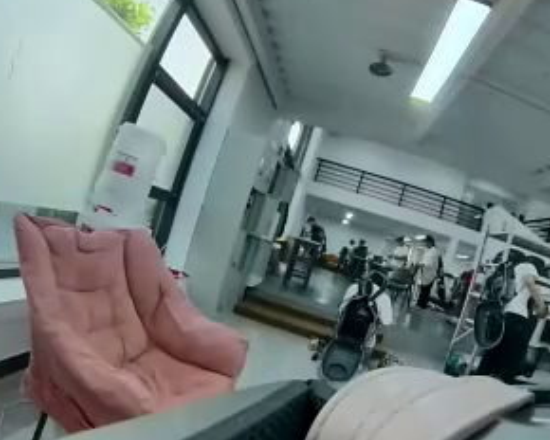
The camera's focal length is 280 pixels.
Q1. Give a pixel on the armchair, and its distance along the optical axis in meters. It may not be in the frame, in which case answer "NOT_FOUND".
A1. (109, 330), 0.98 m

